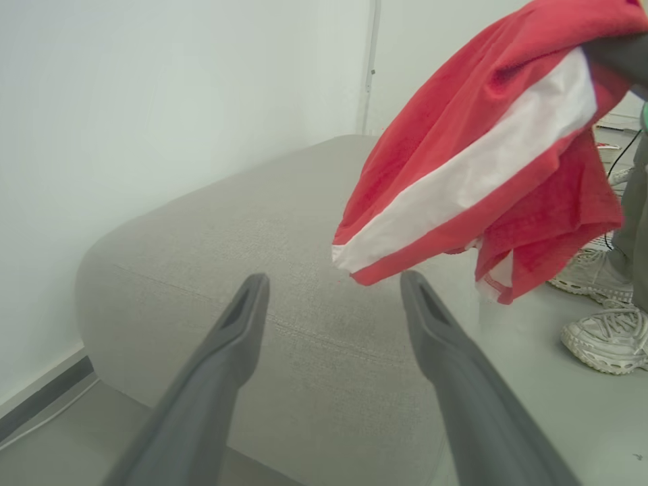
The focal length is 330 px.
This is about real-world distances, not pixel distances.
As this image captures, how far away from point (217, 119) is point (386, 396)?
0.75m

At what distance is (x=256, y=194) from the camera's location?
22.82 inches

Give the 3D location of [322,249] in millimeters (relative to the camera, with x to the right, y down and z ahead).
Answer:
(-1, 8, 433)

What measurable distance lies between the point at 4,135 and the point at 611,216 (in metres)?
0.67

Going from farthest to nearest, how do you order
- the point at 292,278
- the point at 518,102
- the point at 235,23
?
the point at 235,23
the point at 292,278
the point at 518,102

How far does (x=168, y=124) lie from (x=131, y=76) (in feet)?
0.37

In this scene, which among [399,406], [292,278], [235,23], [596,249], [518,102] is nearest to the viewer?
[518,102]

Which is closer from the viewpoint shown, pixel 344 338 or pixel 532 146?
pixel 532 146

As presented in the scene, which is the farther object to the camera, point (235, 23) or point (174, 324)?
point (235, 23)

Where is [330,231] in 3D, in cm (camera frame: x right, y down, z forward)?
(1.1, -1.7, 46.8)

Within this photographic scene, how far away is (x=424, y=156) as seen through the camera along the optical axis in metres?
0.20

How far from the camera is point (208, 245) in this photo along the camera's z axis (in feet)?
1.45

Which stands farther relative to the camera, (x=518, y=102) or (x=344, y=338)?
(x=344, y=338)

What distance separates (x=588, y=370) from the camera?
728mm

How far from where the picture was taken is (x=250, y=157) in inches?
39.36

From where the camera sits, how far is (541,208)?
0.20 meters

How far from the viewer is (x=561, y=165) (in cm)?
18.6

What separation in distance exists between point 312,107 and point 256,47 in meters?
0.41

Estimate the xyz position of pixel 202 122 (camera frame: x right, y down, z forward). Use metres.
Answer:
(-0.278, -0.279, 0.786)

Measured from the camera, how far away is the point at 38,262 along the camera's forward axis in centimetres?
54.0

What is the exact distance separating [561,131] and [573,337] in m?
0.83

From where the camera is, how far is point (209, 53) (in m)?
0.74

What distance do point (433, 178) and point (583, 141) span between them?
87mm
